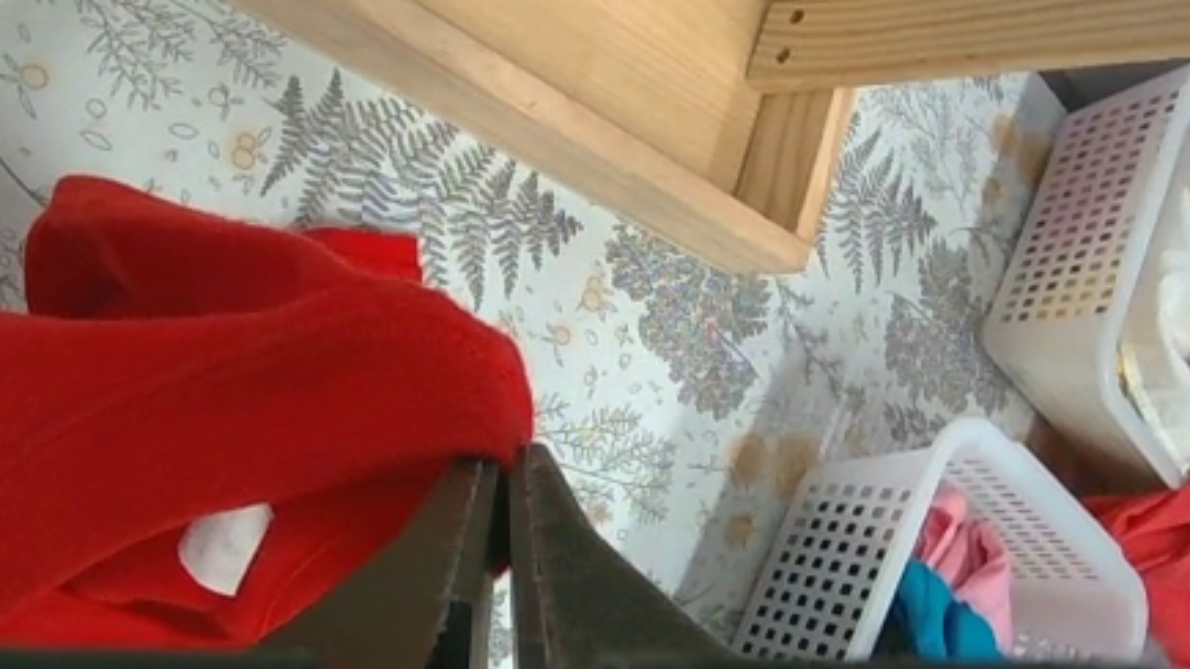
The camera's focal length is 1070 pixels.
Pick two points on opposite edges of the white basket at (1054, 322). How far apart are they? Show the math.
True size ≈ 23.1 cm
Opposite edges: (1080, 447), (1103, 102)
Size in the image = √((1103 − 1080)² + (447 − 102)²) = 346 px
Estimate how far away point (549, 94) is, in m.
0.43
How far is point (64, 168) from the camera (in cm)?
37.1
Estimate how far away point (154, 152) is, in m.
0.39
